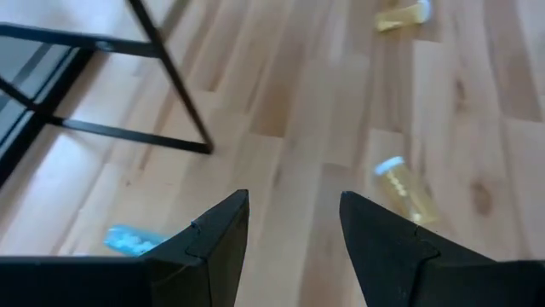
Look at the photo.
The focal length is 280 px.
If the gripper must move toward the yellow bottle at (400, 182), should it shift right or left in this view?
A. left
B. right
B
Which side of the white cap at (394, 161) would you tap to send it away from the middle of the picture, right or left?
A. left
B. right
A
